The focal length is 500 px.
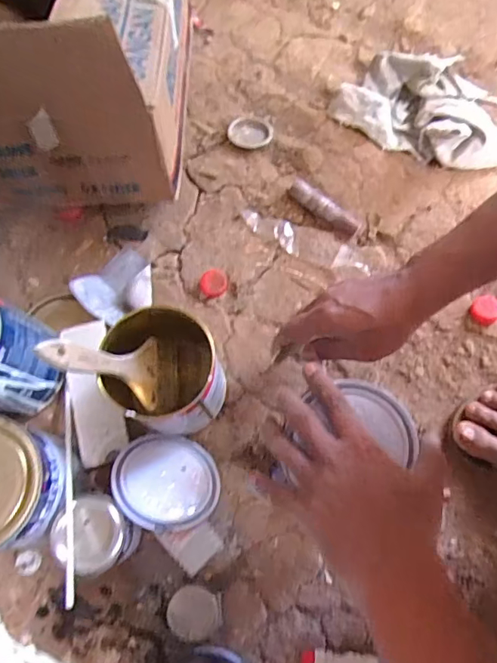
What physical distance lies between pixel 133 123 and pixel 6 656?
444 mm

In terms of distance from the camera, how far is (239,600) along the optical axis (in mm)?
481

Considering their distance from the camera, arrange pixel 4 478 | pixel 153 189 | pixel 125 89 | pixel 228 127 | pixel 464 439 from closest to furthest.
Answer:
pixel 4 478 → pixel 125 89 → pixel 464 439 → pixel 153 189 → pixel 228 127

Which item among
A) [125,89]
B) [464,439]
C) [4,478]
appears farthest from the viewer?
[464,439]

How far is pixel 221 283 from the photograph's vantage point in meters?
0.587

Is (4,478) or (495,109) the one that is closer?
(4,478)

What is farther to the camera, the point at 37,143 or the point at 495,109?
the point at 495,109

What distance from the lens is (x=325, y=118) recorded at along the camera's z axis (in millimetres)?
679

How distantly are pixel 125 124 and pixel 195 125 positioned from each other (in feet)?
0.674

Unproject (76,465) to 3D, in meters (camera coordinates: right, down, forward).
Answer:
(-0.176, 0.137, 0.515)

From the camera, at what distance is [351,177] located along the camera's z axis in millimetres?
644

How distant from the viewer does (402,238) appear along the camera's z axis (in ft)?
2.016

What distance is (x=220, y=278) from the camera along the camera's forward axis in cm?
58.8

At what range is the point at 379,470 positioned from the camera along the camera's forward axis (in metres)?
0.360

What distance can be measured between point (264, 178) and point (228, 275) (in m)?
0.145

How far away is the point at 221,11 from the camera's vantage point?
0.784 meters

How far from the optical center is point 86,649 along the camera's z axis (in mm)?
472

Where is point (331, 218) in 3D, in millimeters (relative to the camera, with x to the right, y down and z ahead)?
(102, -139, 622)

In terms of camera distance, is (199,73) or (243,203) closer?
(243,203)

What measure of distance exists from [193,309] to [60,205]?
0.686 feet

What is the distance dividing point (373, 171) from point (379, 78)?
162 mm

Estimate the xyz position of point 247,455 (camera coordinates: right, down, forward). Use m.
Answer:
(-0.001, 0.129, 0.525)

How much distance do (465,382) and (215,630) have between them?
14.17 inches
